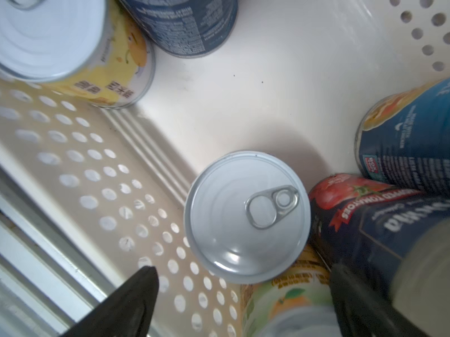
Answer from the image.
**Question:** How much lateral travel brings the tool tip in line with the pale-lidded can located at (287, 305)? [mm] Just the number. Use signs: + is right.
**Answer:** 21

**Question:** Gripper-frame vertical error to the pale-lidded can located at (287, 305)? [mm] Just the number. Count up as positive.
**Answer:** -12

